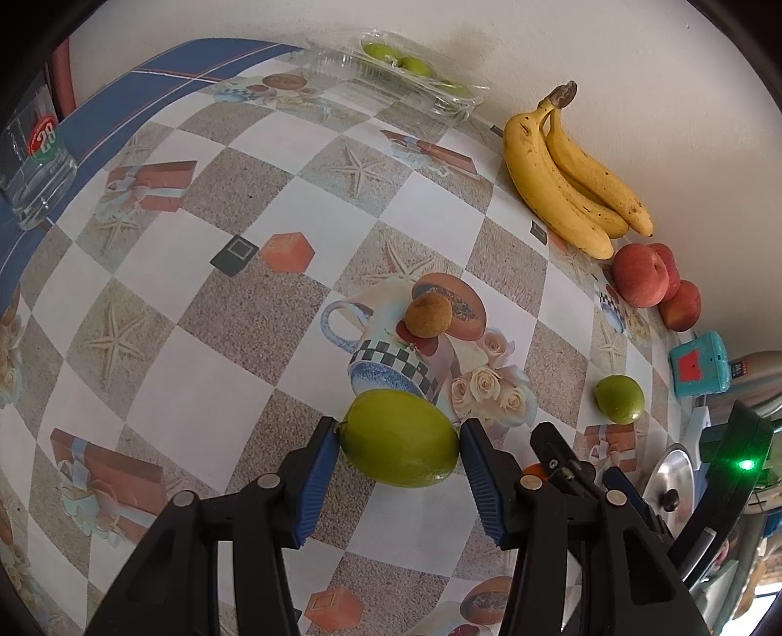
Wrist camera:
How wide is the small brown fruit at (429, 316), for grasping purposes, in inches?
About 1.0in.
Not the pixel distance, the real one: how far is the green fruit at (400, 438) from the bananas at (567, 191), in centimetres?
About 28.7cm.
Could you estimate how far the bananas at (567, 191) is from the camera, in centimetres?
About 23.8cm.
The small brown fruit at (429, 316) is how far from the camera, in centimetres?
About 15.5cm.
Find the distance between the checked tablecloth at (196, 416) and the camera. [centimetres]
About 12.0cm.
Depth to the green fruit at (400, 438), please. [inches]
About 4.1in.
